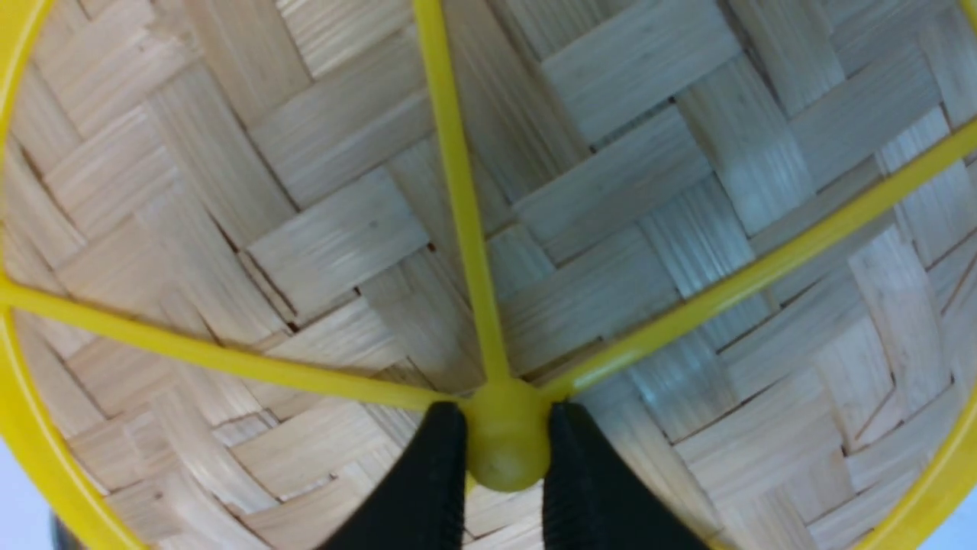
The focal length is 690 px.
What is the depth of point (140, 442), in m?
0.137
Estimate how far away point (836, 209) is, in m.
0.121
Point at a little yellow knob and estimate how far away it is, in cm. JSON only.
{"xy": [507, 409], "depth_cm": 11.5}
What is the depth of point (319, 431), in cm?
13.3
